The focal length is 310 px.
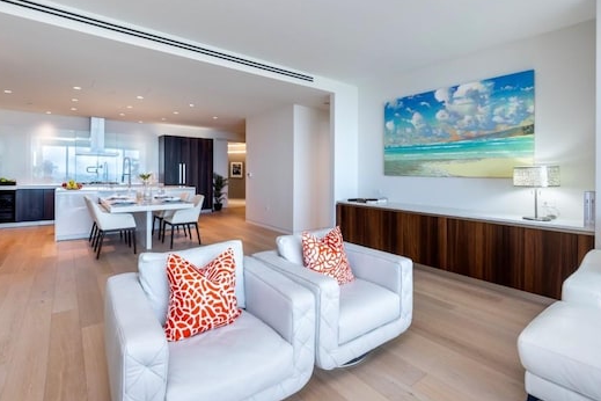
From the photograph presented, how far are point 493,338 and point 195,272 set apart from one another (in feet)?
7.09

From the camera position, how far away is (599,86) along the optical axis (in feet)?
8.48

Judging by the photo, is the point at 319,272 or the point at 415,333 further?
the point at 415,333

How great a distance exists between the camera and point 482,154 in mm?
3785

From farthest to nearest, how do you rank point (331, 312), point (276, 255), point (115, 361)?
1. point (276, 255)
2. point (331, 312)
3. point (115, 361)

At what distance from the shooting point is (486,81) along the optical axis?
370 cm

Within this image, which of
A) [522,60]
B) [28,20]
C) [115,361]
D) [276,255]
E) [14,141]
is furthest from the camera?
[14,141]

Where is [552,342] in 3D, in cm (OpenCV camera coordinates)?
(114, 64, 145)

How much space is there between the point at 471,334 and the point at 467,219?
4.65ft

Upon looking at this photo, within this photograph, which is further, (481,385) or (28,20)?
(28,20)

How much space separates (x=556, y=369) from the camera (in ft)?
4.62

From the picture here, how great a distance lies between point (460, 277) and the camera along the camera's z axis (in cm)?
358

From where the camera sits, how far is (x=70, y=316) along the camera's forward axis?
262cm

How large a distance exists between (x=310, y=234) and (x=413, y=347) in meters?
1.05

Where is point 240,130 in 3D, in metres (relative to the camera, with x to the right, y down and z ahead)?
(-1.88, -2.21, 9.69)

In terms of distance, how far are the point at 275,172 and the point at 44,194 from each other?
16.9 feet

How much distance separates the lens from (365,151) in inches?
209

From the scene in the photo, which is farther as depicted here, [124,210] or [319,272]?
[124,210]

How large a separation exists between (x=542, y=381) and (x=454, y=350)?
71 cm

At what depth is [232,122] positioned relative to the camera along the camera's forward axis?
8.19 m

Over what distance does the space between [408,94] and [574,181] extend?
2.29 meters

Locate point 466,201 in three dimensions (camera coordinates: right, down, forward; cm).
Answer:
(214, 0, 404)

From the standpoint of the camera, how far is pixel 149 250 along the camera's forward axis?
15.7ft
